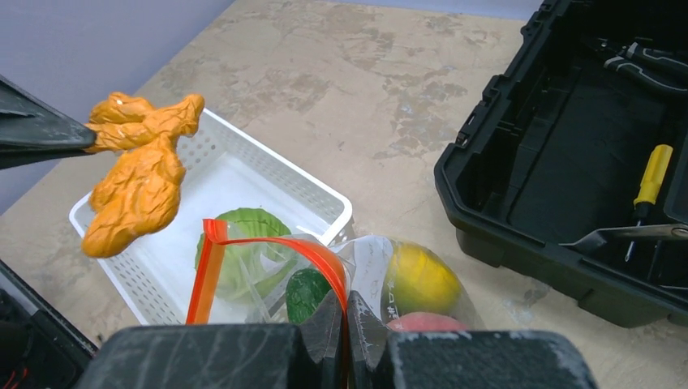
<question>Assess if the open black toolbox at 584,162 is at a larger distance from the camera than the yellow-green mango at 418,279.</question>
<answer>Yes.</answer>
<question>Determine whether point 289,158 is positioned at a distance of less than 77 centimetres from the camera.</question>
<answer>Yes.</answer>
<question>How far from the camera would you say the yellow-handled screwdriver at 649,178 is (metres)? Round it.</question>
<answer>I'd estimate 0.36 metres.</answer>
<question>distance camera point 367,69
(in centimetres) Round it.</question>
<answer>58 centimetres.</answer>
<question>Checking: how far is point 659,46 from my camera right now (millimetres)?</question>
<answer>Maybe 457 millimetres.</answer>
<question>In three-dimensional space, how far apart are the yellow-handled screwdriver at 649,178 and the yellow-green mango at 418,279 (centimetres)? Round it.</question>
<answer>Looks like 28 centimetres.</answer>
